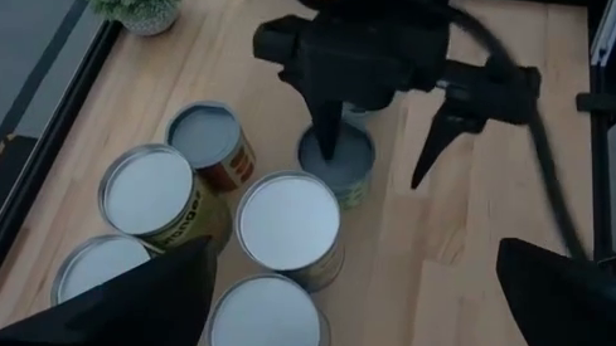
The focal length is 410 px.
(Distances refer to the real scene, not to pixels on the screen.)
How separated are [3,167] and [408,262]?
1735 millimetres

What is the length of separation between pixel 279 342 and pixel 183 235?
10.8 centimetres

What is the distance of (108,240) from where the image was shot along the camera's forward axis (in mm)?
274

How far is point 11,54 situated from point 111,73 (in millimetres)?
1636

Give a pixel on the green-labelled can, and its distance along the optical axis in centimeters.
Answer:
(338, 165), 32.8 centimeters

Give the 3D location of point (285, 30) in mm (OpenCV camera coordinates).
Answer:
(-15, -94, 275)

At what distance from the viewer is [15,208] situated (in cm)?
55.1

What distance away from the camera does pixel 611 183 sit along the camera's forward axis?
49.5 centimetres

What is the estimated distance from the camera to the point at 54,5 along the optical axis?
1.987m

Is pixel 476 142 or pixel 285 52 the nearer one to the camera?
pixel 285 52

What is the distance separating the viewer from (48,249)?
1.767 feet

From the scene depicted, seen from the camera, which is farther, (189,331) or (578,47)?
(578,47)

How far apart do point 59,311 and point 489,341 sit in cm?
47.4

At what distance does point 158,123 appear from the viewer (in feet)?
1.977

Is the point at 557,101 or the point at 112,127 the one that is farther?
the point at 112,127

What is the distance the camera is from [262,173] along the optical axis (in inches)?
15.27

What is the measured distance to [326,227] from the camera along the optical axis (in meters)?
0.263

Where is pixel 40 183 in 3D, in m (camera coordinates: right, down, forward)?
(-0.370, 0.014, 0.579)
